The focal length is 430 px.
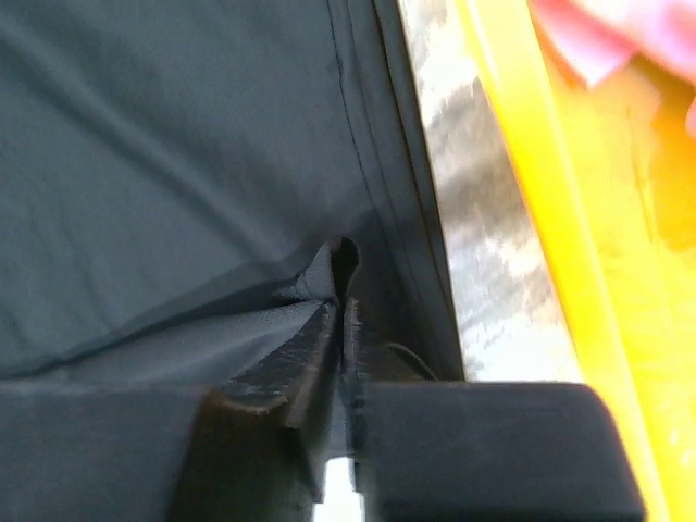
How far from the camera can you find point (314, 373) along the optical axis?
0.301ft

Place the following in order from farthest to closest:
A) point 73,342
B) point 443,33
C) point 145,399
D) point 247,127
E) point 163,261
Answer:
point 73,342 → point 163,261 → point 247,127 → point 443,33 → point 145,399

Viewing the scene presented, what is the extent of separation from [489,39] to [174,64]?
0.120m

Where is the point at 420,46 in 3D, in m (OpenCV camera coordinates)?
(0.022, -0.073, 0.145)

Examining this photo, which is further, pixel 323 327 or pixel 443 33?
pixel 443 33

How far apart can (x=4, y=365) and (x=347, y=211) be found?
0.214 metres

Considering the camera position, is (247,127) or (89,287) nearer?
(247,127)

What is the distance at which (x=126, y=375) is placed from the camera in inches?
8.51

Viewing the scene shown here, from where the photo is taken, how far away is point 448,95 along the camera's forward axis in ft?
0.495

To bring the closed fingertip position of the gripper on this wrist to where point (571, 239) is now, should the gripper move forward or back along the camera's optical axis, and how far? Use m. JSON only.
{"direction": "back", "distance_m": 0.045}

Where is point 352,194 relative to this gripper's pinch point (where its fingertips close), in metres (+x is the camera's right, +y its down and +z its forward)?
(0.004, -0.044, 0.019)

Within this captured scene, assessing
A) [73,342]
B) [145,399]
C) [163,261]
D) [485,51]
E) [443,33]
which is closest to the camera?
[145,399]

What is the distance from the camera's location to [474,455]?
30mm

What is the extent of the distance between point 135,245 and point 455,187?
14.1cm

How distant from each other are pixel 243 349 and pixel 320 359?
0.115 m

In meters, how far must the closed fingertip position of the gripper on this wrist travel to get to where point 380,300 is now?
0.041

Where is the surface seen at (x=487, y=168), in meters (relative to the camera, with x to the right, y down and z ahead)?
(0.049, -0.034, 0.160)

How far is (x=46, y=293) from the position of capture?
0.208m

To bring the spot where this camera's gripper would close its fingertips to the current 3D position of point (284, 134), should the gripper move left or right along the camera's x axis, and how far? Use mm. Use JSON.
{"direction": "left", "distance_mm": 22}

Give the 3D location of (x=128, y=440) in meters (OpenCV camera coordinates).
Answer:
(-0.017, 0.013, 0.031)

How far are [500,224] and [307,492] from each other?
0.393 ft

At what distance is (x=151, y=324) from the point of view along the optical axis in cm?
20.7

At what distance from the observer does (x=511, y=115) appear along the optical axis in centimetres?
9.4

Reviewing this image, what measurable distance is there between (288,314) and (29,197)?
126 millimetres

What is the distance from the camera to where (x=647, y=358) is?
18.4cm

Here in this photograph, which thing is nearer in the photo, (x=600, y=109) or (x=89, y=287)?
(x=600, y=109)

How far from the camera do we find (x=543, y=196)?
10.1 centimetres
